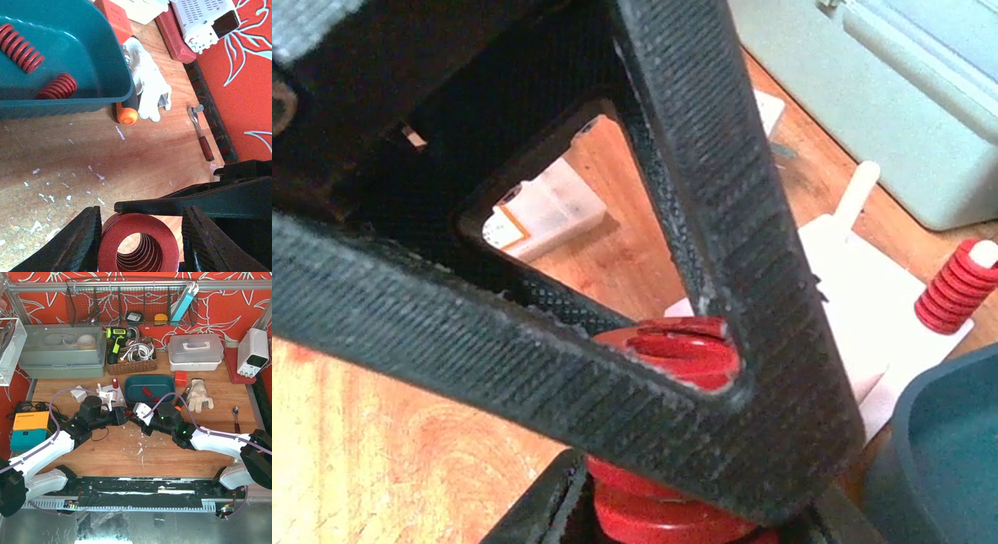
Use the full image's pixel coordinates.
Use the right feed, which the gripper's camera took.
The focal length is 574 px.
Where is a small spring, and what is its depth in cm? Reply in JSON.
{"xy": [956, 288], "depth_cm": 31.8}
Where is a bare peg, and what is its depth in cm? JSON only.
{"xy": [858, 195], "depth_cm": 34.8}
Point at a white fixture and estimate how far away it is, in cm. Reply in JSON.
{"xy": [863, 303], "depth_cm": 34.7}
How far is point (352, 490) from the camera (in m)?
0.232
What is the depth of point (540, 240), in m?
0.329
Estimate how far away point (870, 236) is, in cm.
41.7
